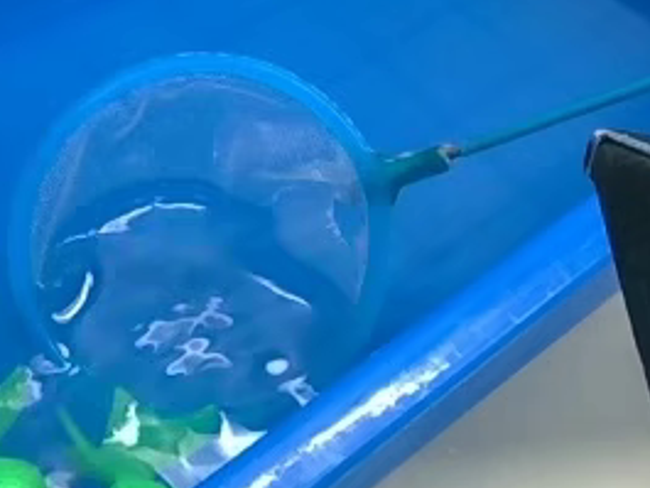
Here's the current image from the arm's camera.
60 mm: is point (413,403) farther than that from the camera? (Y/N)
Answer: Y
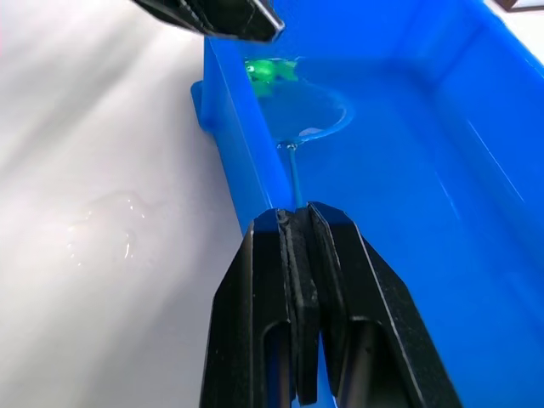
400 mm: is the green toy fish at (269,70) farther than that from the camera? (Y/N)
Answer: N
